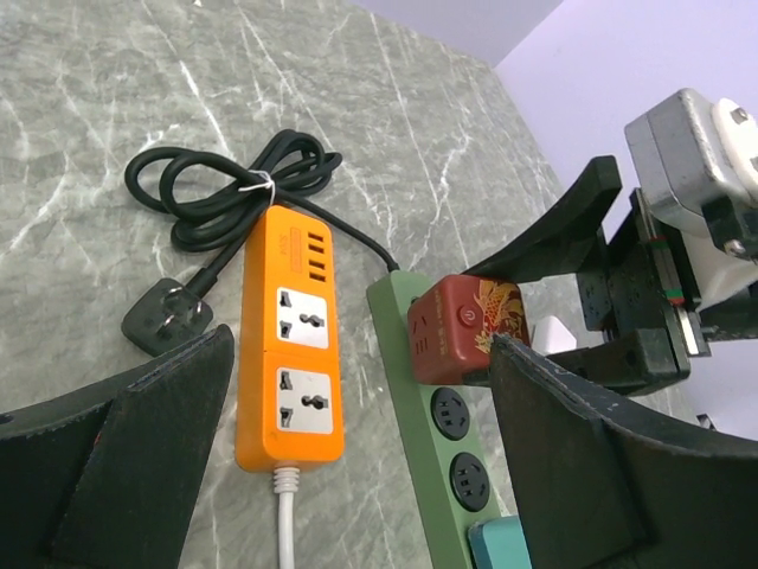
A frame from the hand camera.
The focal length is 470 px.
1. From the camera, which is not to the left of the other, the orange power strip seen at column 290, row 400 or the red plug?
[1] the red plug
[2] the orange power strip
1
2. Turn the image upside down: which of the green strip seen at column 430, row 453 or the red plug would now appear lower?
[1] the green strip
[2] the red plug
2
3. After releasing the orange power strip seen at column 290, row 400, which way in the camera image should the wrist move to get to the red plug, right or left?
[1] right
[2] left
1
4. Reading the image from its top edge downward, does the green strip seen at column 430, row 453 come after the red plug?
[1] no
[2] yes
2
